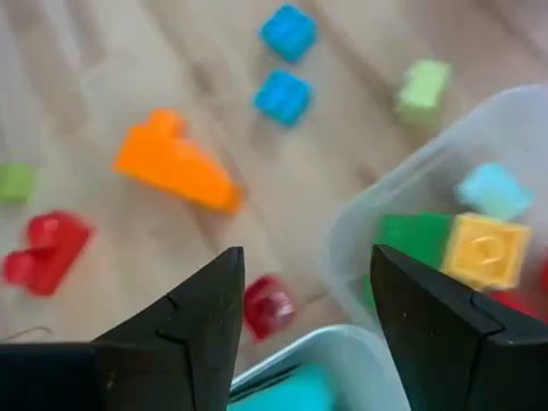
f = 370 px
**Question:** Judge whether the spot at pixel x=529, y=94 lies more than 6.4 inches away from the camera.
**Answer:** yep

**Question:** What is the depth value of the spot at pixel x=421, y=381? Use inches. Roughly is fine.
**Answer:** 3 inches

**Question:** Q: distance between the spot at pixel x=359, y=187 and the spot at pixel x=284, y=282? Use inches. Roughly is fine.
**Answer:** 3 inches

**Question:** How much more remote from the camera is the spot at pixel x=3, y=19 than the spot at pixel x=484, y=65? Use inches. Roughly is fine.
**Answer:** 5 inches

